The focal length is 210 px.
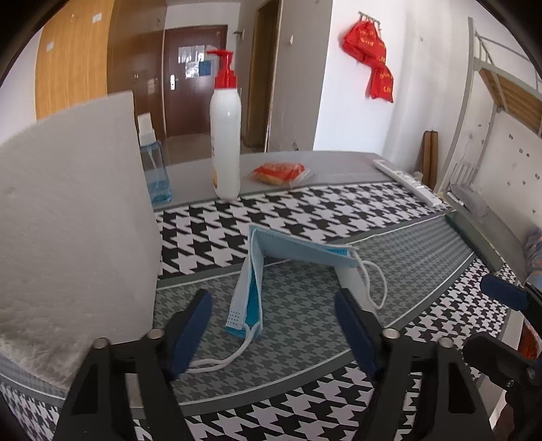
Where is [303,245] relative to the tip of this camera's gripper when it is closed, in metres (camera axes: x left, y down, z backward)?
(-0.024, -0.028, -0.033)

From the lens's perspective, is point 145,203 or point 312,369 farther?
point 145,203

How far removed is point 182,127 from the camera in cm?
299.5

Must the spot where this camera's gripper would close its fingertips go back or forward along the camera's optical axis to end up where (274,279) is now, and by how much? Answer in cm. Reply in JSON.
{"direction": "forward", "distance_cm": 5.8}

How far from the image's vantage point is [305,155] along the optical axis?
1.439 feet

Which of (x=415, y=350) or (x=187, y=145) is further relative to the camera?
(x=187, y=145)

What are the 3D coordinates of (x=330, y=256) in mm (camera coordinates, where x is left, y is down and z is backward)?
(-48, 17, -166)

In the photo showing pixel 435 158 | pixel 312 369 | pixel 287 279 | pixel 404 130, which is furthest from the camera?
pixel 435 158

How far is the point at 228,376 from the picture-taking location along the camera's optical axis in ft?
0.394

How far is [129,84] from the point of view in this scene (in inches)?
38.61

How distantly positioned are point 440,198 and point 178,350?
1.822ft

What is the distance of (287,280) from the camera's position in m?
0.189

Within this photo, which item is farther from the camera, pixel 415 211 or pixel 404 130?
pixel 404 130

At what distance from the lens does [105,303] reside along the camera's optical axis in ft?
0.258

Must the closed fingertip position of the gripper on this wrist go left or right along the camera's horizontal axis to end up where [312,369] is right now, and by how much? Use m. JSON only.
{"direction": "right", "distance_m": 0.029}

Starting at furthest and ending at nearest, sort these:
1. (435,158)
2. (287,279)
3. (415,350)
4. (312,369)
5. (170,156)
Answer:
(170,156) > (435,158) > (287,279) > (312,369) > (415,350)

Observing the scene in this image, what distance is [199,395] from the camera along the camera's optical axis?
0.347 feet

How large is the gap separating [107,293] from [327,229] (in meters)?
0.230

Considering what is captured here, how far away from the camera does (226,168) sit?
0.247 metres

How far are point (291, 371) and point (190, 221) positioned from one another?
0.199 metres

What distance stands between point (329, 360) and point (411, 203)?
0.333 metres

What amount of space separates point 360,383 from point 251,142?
9.379ft

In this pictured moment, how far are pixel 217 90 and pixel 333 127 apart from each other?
1267mm

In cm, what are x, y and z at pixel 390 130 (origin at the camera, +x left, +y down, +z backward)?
(-98.5, -88.2, -137.9)

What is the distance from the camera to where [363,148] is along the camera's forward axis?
4.668 feet

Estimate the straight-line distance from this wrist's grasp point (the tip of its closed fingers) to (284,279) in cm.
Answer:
6.0

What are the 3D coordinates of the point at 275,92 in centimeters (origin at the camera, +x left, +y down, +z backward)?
(-2.4, -131.1, -158.8)
